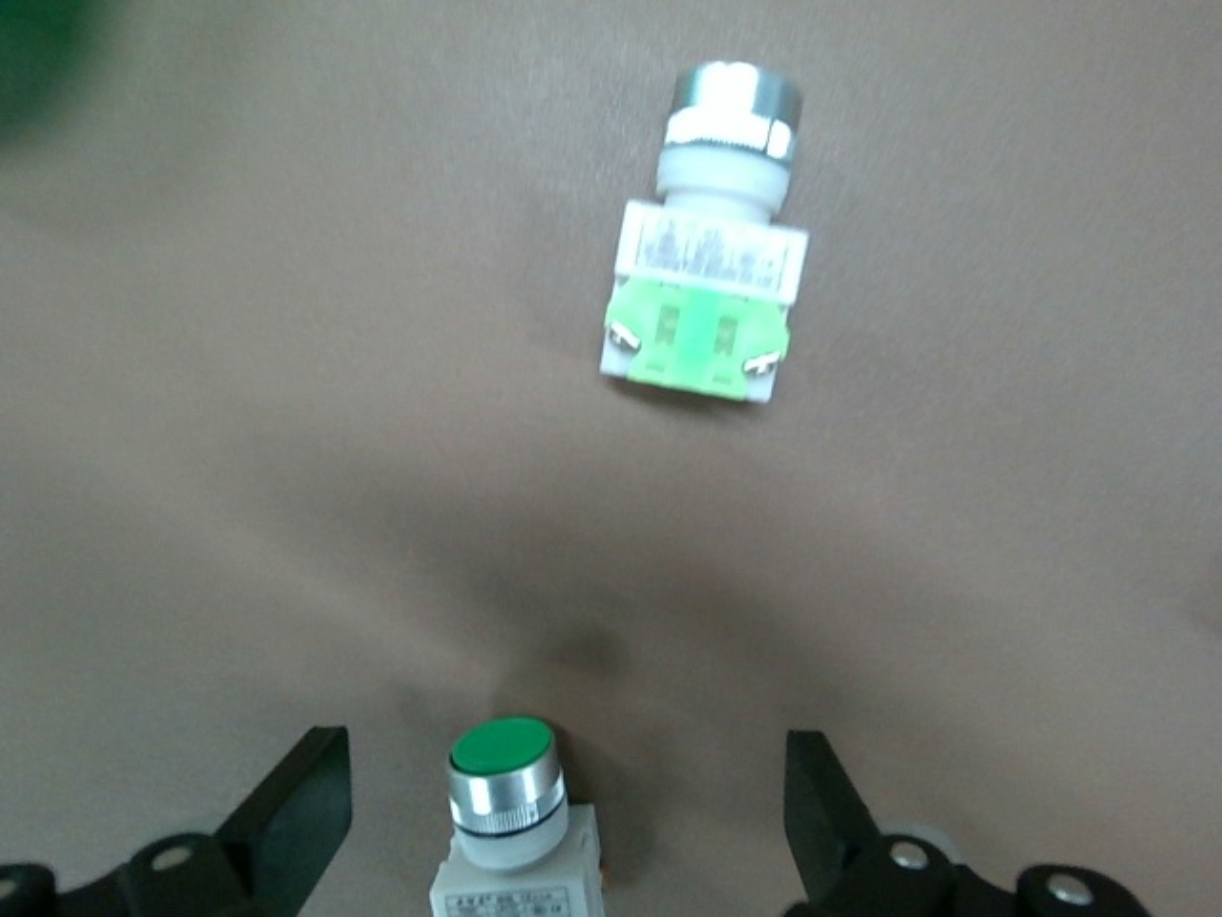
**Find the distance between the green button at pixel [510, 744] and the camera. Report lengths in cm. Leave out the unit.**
18.0

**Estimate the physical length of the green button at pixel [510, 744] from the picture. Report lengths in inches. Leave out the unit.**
0.9

